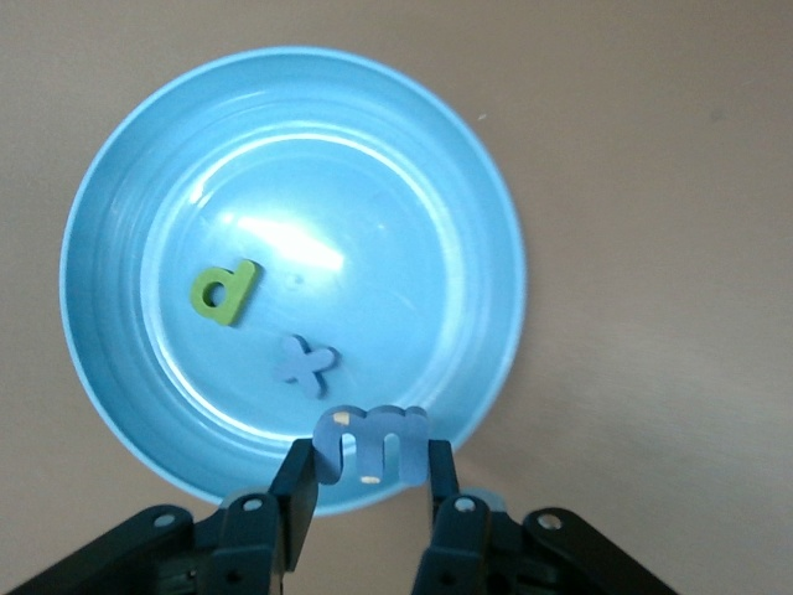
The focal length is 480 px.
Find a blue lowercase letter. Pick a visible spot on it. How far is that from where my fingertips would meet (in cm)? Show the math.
Where the fingertips would meet: at (370, 484), depth ≈ 16.4 cm
Blue lowercase letter: at (369, 444), depth ≈ 14.6 cm
Ahead = object depth − fingertip depth = 14.6 − 16.4 = -1.8 cm
Right of the fingertips ≈ 0.1 cm
Down from the fingertips ≈ -1.9 cm
Total distance = √(ahead² + right² + down²) = √((-1.8)² + 0.1² + (-1.9)²) = 2.6 cm
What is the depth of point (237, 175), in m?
0.222
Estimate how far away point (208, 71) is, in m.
0.204
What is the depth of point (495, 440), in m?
0.226
